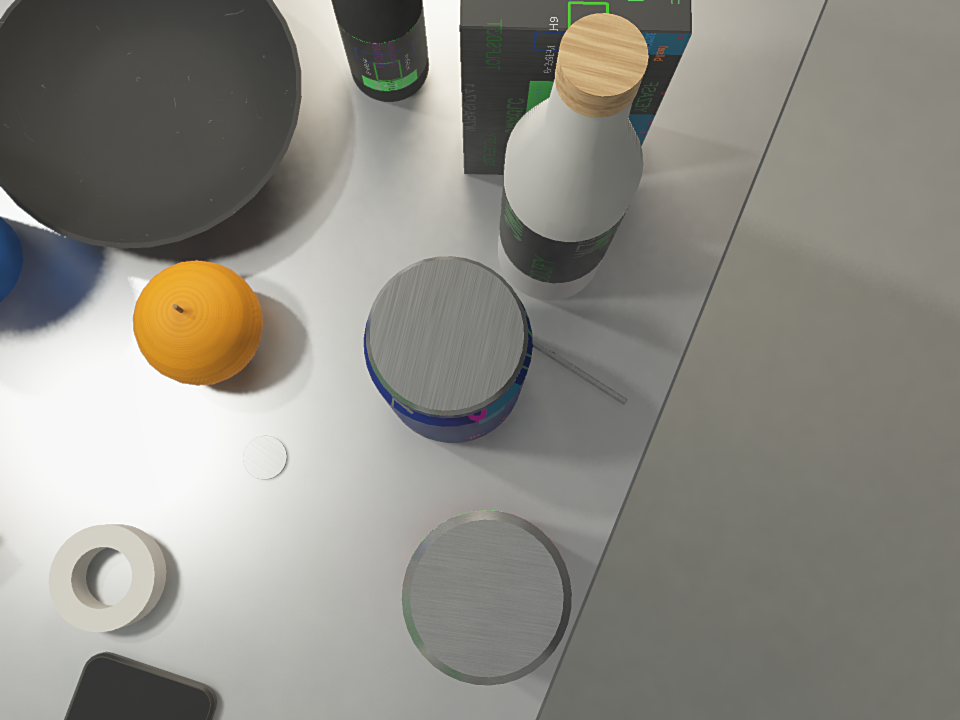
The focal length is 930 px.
Q1. The bottle @ (573, 162) and the surface at (134, 499): which of them is farther from the lens?
A1. I'd go with the surface at (134, 499).

Q2. What is the distance between the camera and the jar @ (448, 348) in m?
A2. Close to 0.406 m.

Q3. Can you tell how far the surface at (781, 416) is from the camera in m?
A3. Somewhere near 1.312 m.

Q4. What distance separates the bowl @ (143, 113) from the camera in m?
A4. Looks like 0.547 m.

